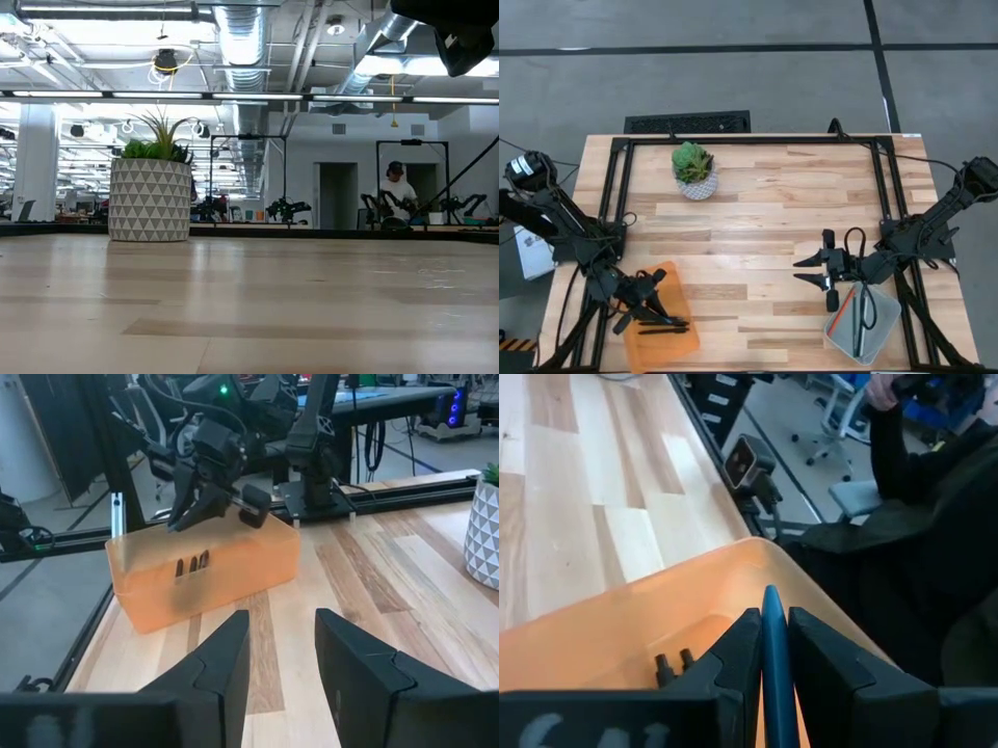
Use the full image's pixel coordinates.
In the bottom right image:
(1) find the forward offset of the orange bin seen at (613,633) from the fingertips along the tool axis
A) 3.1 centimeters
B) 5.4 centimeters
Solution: B) 5.4 centimeters
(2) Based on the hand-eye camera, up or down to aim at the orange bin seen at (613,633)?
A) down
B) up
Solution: A) down
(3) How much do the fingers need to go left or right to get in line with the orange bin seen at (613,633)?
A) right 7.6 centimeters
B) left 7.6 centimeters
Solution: B) left 7.6 centimeters
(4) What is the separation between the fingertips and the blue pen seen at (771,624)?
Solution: 1.2 centimeters
